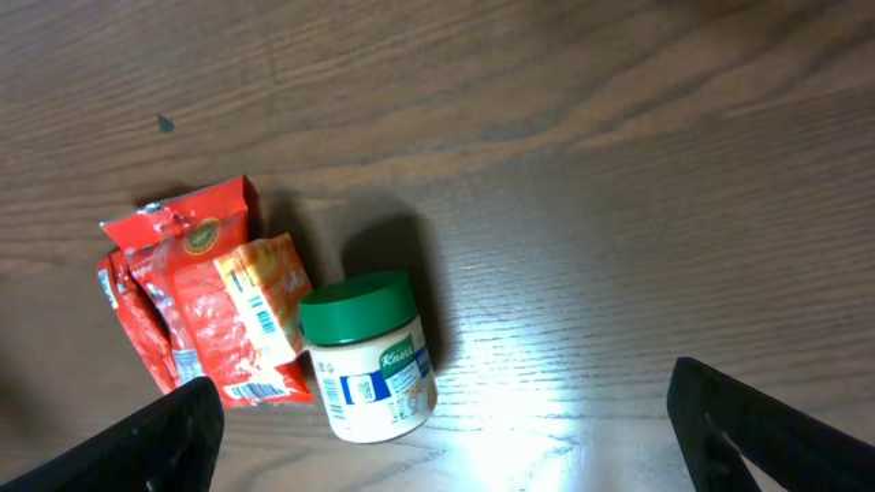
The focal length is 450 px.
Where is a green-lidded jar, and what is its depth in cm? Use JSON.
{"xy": [360, 316], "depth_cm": 23.2}
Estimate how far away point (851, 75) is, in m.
0.20
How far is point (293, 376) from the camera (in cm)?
29.5
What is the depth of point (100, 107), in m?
0.33
